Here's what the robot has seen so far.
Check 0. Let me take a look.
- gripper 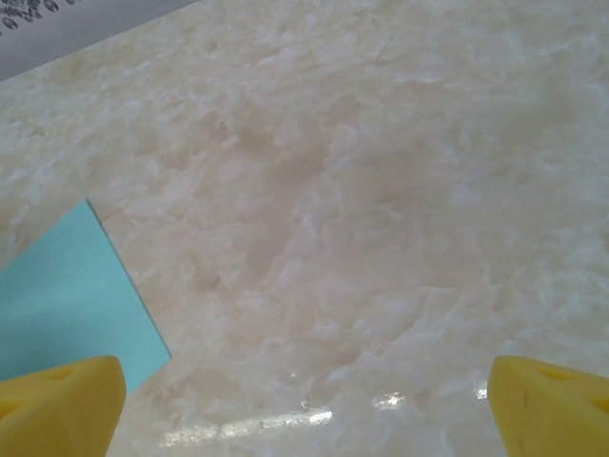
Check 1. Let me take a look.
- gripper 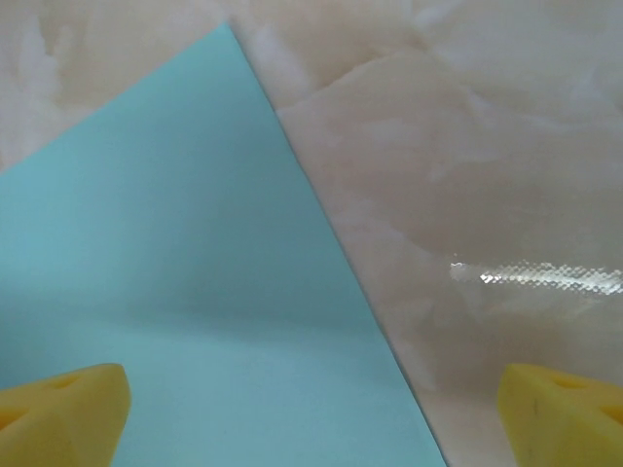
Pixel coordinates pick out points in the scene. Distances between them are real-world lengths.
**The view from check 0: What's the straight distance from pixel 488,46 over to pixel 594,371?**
About 9.7 inches

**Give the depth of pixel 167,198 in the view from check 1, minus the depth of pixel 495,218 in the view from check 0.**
-5.1 inches

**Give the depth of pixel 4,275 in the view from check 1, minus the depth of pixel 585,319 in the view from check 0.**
-3.2 inches

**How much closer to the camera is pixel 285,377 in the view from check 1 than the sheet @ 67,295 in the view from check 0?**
7.9 inches

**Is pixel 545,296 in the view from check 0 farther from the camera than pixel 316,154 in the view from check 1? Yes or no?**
Yes

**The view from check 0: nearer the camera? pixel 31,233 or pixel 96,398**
Pixel 96,398

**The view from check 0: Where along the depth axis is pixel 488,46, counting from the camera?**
About 11.8 inches

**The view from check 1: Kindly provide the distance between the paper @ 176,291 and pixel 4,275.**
About 2.7 inches

